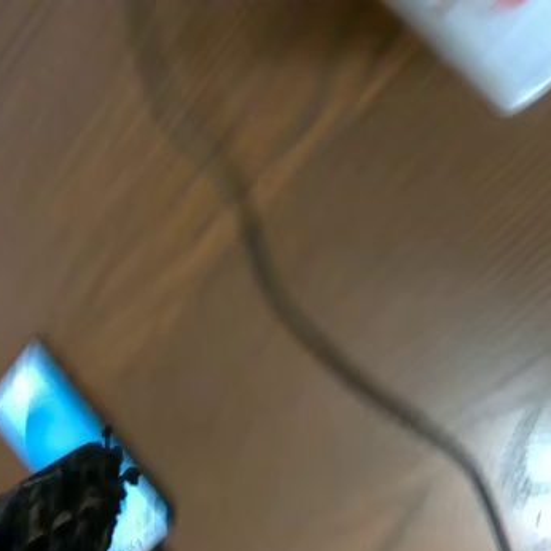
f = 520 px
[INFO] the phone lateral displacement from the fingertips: Left: 22.3 cm.
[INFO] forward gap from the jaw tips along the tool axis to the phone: 22.0 cm.
